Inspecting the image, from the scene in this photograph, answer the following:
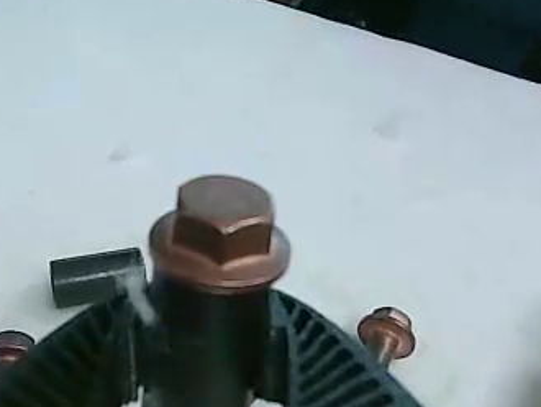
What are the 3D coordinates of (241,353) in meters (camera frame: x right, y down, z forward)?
(-0.005, 0.024, 0.120)

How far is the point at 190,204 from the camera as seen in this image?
113mm

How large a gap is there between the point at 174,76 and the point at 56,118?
0.08m

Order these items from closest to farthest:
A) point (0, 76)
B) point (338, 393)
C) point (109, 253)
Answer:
point (338, 393)
point (109, 253)
point (0, 76)

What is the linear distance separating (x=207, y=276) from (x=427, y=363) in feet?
0.61

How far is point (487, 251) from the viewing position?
33.0cm

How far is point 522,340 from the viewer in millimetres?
292

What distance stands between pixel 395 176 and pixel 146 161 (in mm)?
122

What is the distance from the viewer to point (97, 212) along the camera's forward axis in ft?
1.05

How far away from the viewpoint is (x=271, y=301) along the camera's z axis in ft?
0.42

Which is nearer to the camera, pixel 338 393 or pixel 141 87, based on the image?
pixel 338 393

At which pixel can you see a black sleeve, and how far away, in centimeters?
(200,358), 11.8 centimeters

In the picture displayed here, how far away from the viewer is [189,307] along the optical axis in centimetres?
11.4

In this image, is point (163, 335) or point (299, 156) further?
point (299, 156)

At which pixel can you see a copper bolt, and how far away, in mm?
(222, 225), 109 mm

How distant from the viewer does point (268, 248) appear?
0.12 m

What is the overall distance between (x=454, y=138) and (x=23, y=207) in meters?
0.22

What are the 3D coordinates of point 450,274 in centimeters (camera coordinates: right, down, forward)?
(7.5, 3.0, 31.6)

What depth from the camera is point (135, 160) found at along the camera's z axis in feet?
1.16
